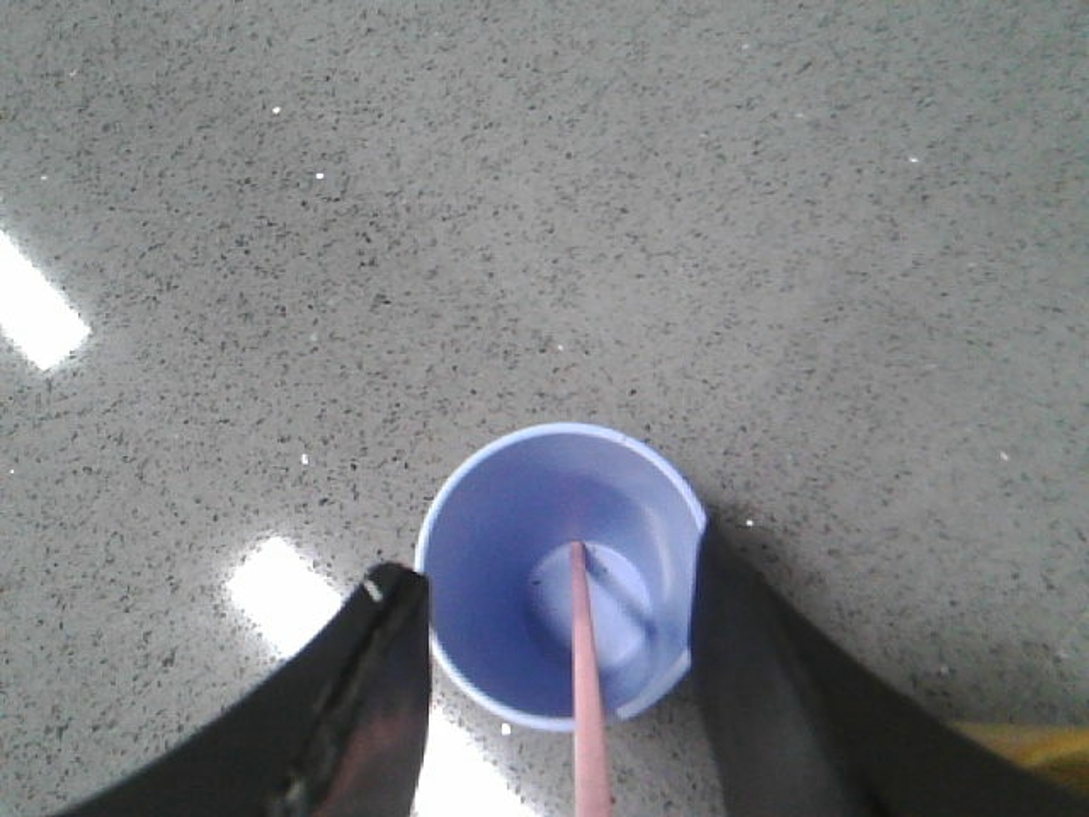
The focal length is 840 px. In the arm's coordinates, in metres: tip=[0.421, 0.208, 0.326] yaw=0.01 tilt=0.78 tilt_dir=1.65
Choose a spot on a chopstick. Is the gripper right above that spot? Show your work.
Chopstick: pixel (582, 666)
Going straight down, the gripper lands at: (591, 678)
Offset right in the picture ≈ -0.003 m
Offset up in the picture ≈ 0.004 m
Picture right, in the arm's axes = (cos(yaw), sin(yaw)) = (cos(0.01), sin(0.01)) = (1.000, 0.010)
Picture up, in the arm's axes = (-sin(yaw), cos(yaw)) = (-0.010, 1.000)
Move = offset right · picture right + offset up · picture up = -0.003 · (1.000, 0.010) + 0.004 · (-0.010, 1.000) = (-0.003, 0.004) m
Target = tip + move = (0.421, 0.208) + (-0.003, 0.004) = (0.418, 0.212) m
Length of the move = √((-0.003)² + 0.004²) = 0.005 m
Lined up (within 0.02 m)? 0.005 < 0.02, so yes
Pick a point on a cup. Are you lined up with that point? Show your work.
Cup: pixel (496, 615)
Going straight down, the gripper lands at: (591, 678)
Offset right in the picture ≈ -0.033 m
Offset up in the picture ≈ 0.025 m
Picture right, in the arm's axes = (cos(yaw), sin(yaw)) = (cos(0.01), sin(0.01)) = (1.000, 0.010)
Picture up, in the arm's axes = (-sin(yaw), cos(yaw)) = (-0.010, 1.000)
Move = offset right · picture right + offset up · picture up = -0.033 · (1.000, 0.010) + 0.025 · (-0.010, 1.000) = (-0.033, 0.025) m
Target = tip + move = (0.421, 0.208) + (-0.033, 0.025) = (0.388, 0.233) m
Length of the move = √((-0.033)² + 0.025²) = 0.041 m
Lined up (within 0.02 m)? 0.041 ≥ 0.02, so no
